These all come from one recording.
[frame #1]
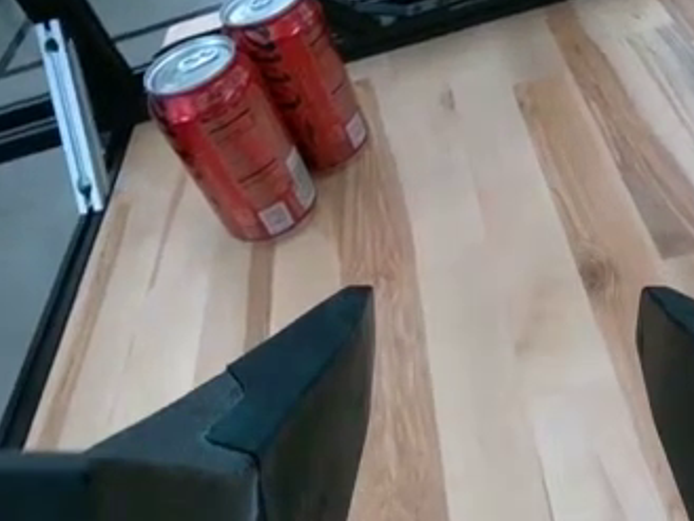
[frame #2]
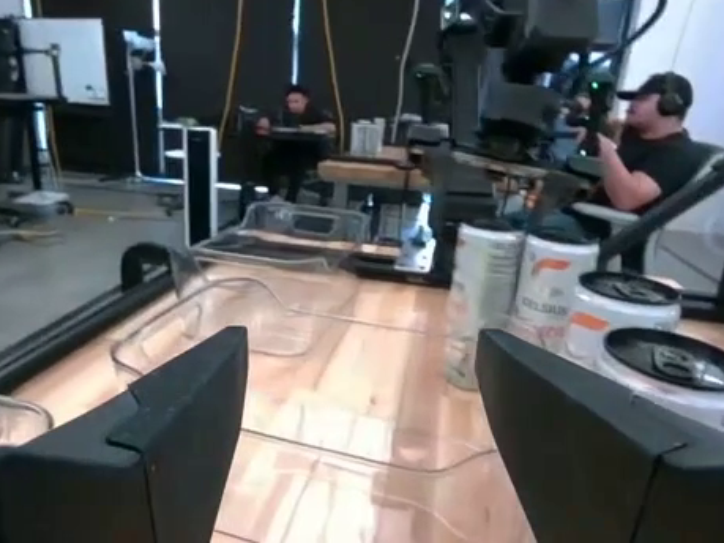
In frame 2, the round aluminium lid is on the right.
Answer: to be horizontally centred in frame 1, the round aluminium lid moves right.
